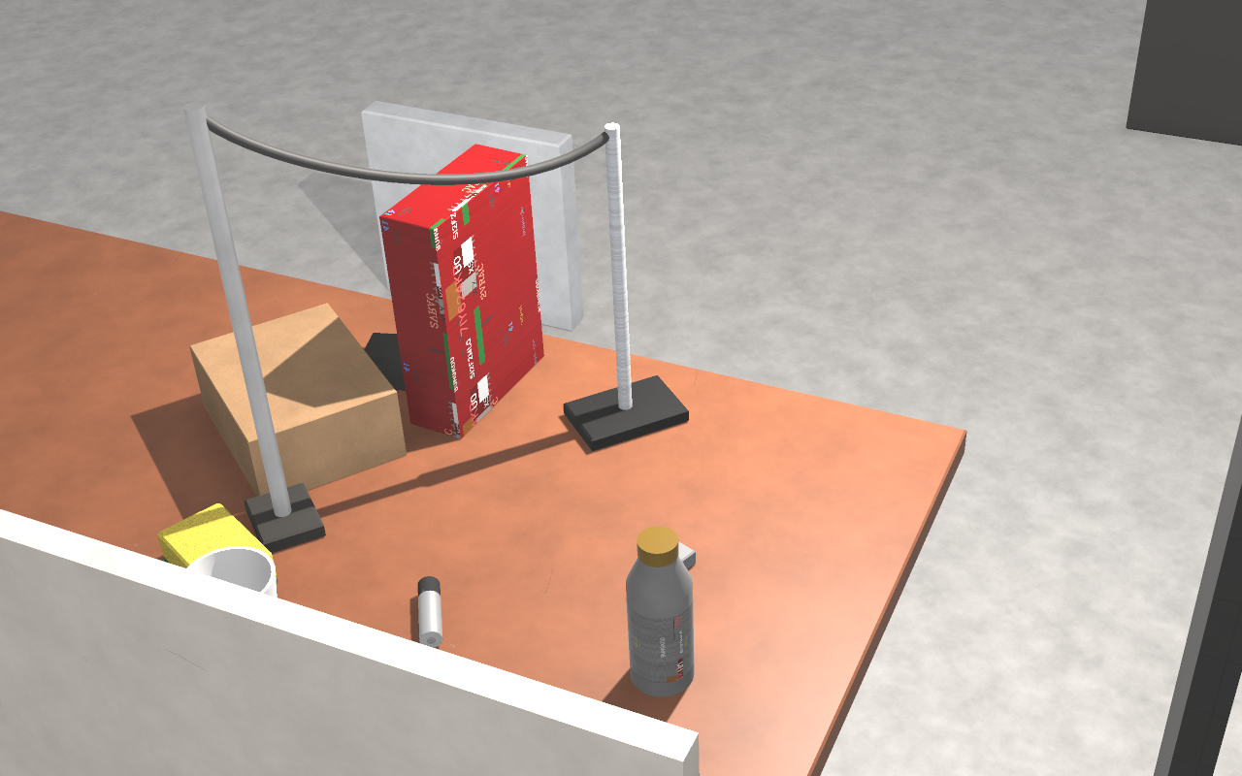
Tell me the distance between the camera and the battery at 430,612. No need to be exact. Answer: 121 centimetres
Can you tell how far the bottle at 660,615 is from the camera? No need to be exact. Answer: 111 centimetres
What's the depth to the box at 464,291? No need to be exact. Answer: 136 centimetres
What's the distance to the spot at 383,311 from the camera position? No need to be exact. Answer: 161 centimetres
Give the 3D distance separating the spot at 296,349 and the box at 464,291. No need to be exact. Answer: 18 centimetres
the spot at 450,399 vs the spot at 385,668, which is further away Answer: The spot at 450,399
Depth of the spot at 296,349 from the viewer? No need to be exact. Answer: 143 centimetres
What is the distance between the camera and the spot at 431,560? No need to be exact. Answer: 129 centimetres
